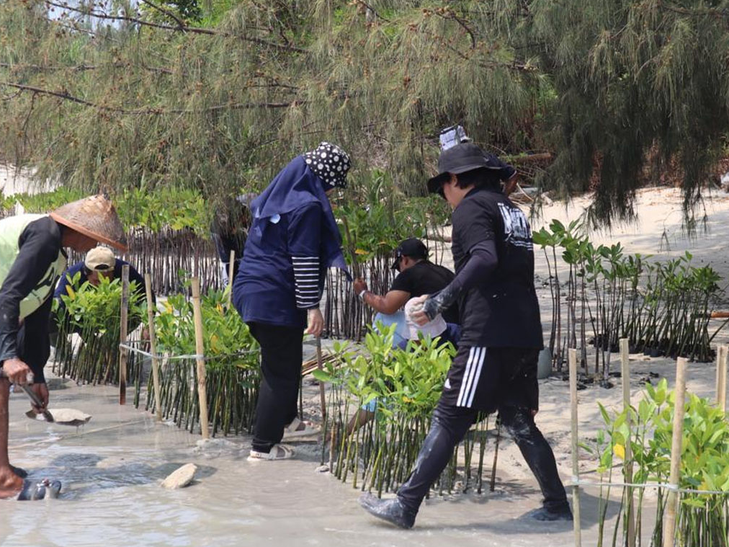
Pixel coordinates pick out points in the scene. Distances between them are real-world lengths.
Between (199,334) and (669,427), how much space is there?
256cm

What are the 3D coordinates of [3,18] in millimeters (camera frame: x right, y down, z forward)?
(-1981, -1398, 5740)

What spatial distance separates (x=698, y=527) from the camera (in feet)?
9.71

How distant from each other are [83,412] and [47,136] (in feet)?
5.22

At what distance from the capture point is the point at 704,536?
2.94 m

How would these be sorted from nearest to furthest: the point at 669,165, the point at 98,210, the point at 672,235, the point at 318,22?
the point at 98,210 → the point at 318,22 → the point at 669,165 → the point at 672,235

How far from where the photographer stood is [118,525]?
404 cm

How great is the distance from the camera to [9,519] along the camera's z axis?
4047 millimetres

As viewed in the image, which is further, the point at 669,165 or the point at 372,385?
the point at 669,165

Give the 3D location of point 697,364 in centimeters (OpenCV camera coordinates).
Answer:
(199, 54, 625)

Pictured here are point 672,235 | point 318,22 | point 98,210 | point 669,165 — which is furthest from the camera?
point 672,235

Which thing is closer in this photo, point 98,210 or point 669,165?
point 98,210

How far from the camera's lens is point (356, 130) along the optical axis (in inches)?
209

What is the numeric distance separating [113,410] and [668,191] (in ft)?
34.4

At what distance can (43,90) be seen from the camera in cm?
586

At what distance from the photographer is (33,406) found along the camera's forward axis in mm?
4609

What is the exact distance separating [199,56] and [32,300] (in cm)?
192

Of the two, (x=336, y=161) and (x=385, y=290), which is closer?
(x=336, y=161)

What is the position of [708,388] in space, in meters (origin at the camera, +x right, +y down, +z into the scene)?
(1.84, 0.62, 5.62)

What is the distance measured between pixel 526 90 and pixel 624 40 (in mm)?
548

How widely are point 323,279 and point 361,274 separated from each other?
2506 mm

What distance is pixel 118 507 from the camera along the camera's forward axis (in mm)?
4262

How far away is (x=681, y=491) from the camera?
2.84 metres
